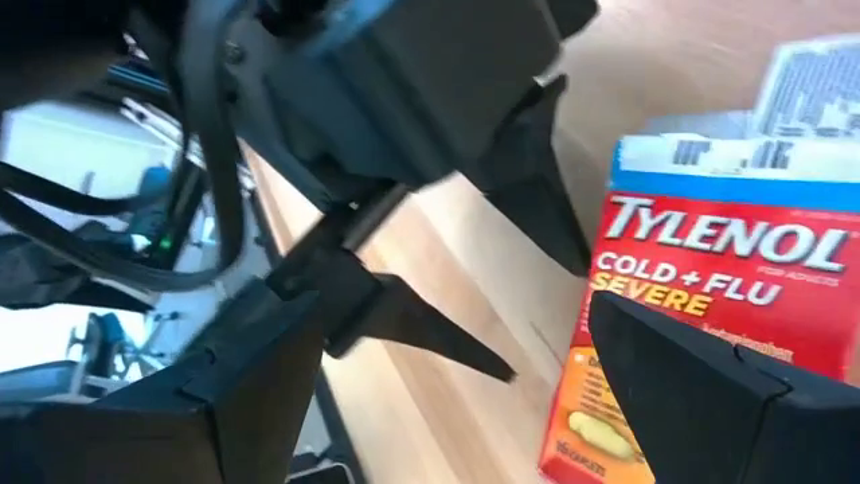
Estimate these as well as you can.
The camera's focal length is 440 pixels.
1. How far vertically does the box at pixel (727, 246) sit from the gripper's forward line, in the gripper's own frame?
9 mm up
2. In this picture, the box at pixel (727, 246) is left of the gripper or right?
Right
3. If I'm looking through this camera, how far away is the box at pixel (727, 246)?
129 mm
